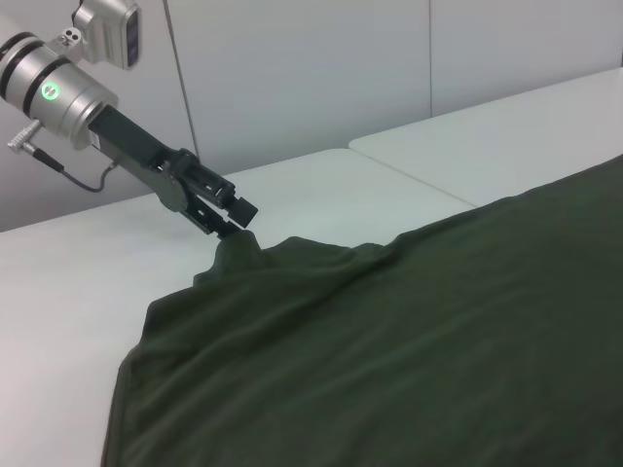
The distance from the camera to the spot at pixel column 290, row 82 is 861 millimeters.
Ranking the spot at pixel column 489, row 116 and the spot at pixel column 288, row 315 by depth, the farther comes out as the spot at pixel column 489, row 116.
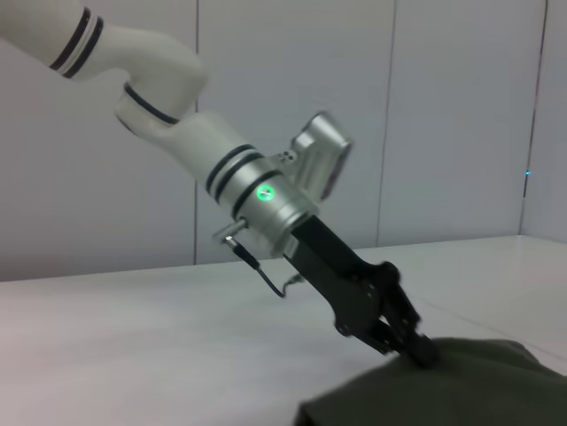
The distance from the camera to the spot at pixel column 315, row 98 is 999 millimeters.
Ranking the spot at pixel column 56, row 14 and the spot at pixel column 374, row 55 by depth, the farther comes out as the spot at pixel column 374, row 55.
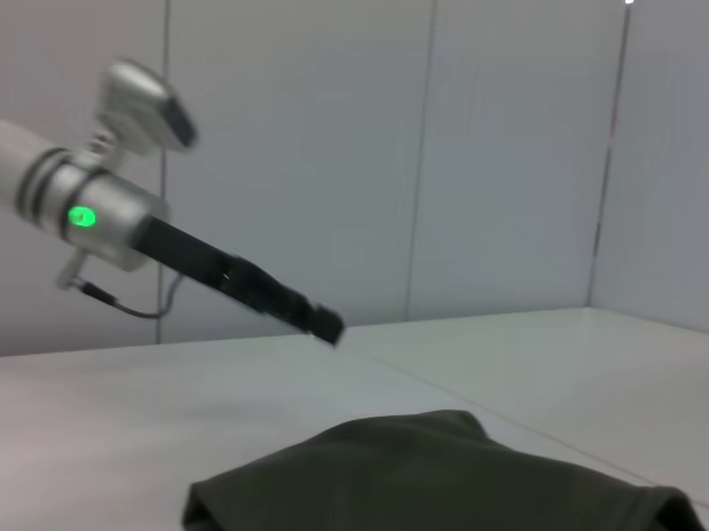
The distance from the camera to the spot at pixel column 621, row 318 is 1217 millimeters.
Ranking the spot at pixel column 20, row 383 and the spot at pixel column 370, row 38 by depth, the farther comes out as the spot at pixel column 370, row 38.
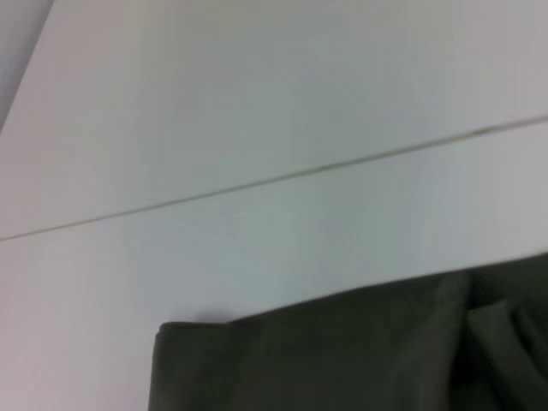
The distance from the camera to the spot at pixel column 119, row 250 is 494 millimeters.
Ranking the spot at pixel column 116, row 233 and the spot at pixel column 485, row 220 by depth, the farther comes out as the spot at pixel column 116, row 233.
